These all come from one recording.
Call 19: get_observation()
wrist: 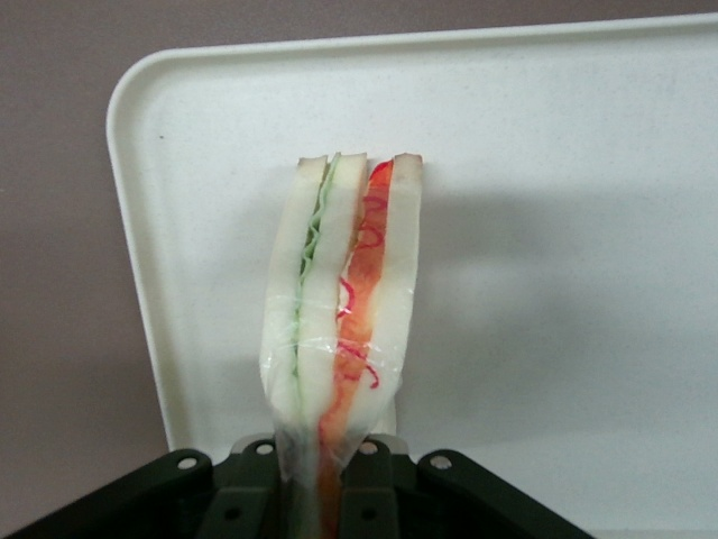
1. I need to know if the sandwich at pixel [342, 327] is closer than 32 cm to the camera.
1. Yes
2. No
1
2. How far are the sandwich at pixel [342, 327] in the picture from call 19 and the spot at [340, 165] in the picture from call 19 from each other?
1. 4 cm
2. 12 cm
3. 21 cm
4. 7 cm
4
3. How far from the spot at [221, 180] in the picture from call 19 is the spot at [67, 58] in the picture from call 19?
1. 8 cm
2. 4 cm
1
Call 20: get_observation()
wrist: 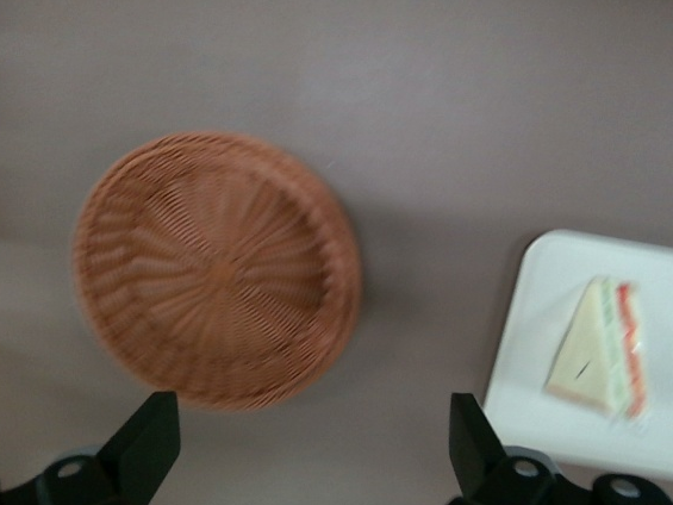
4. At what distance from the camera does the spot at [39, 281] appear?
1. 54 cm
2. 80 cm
1
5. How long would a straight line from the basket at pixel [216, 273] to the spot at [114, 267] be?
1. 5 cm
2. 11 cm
2
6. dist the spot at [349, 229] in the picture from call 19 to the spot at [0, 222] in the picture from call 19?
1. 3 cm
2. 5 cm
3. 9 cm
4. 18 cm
4
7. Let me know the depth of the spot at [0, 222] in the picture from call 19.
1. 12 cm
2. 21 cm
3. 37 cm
2
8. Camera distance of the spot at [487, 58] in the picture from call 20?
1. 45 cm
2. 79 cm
1
